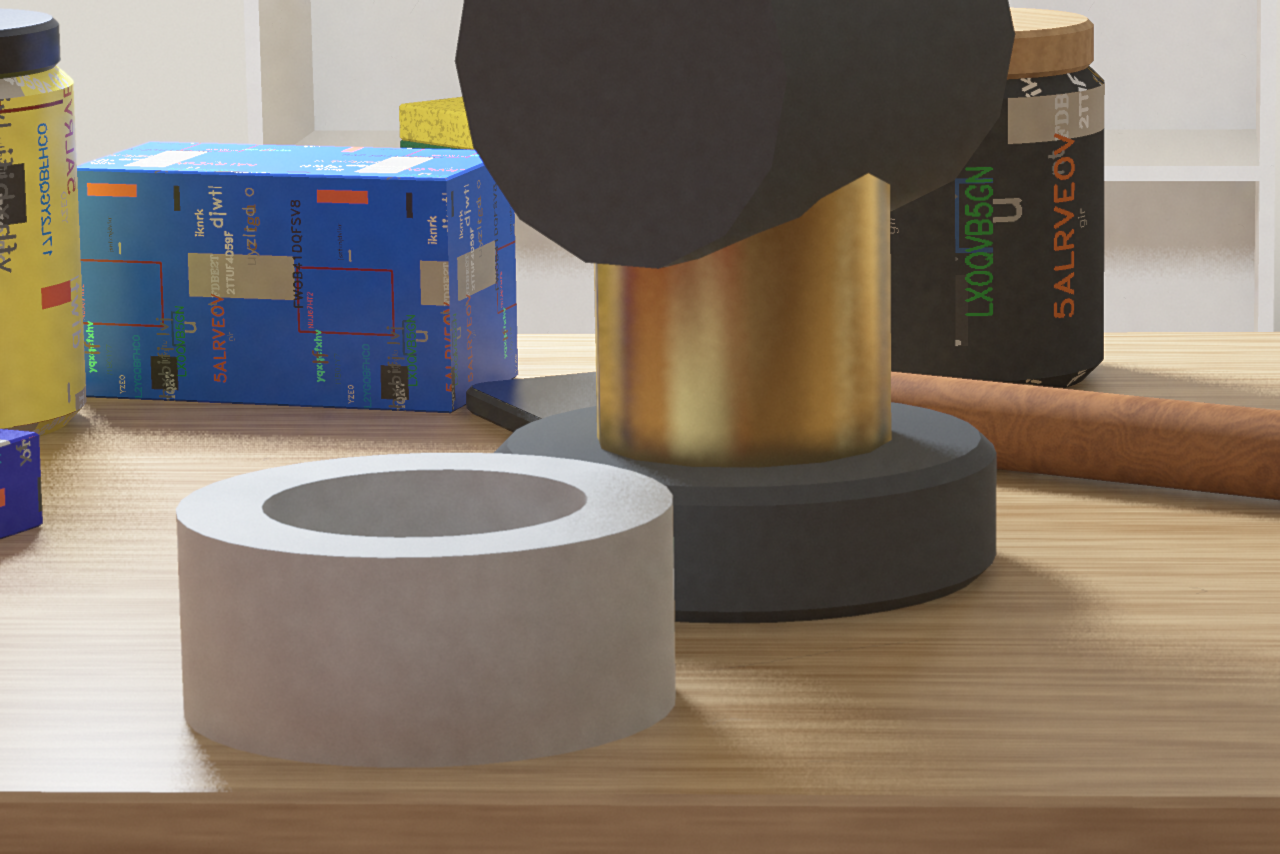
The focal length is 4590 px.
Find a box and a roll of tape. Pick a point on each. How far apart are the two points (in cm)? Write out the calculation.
Box: pixel (296, 276), depth ~ 143.3 cm
Roll of tape: pixel (426, 609), depth ~ 101.3 cm
Difference in the image plane ~ 10.6 cm
Depth difference = 143.3 - 101.3 = 42.0 cm
Total distance = sqrt(difference in the image plane**2 + depth difference**2) = sqrt(10.6**2 + 42.0**2) = 43.3 cm
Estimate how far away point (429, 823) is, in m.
1.00
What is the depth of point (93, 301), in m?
1.46
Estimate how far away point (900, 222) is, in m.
1.43
